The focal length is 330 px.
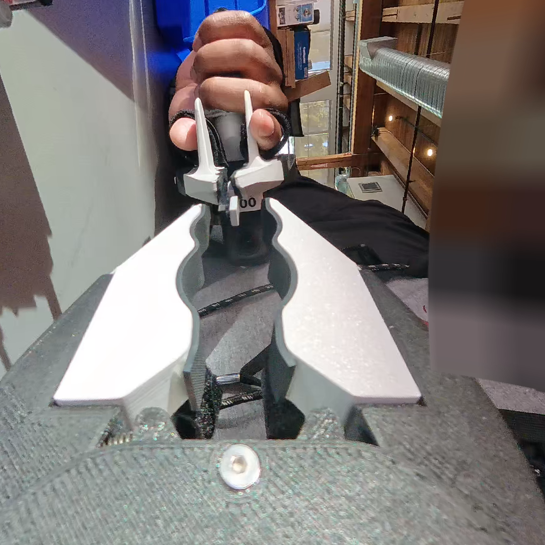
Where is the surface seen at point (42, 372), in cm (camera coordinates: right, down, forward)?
(-4.7, 2.0, 6.6)

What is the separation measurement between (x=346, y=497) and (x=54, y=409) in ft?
0.170

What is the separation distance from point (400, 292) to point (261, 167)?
0.723 ft

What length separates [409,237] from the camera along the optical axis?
1.358 feet

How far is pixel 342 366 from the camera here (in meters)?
0.073

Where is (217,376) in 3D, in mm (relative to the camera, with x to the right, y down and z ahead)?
(-42, 74, 250)

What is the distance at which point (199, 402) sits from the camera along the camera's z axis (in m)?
0.221

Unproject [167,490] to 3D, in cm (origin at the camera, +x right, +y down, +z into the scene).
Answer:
(-1.5, 3.1, 5.0)

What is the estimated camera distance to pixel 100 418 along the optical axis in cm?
6.0

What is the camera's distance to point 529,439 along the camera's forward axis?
0.868 ft

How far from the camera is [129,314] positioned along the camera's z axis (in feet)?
0.261

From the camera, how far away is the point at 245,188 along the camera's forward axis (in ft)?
0.547

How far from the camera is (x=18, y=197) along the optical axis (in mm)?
128

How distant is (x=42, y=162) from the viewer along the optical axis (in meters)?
0.142

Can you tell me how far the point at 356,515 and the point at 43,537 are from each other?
0.041 meters
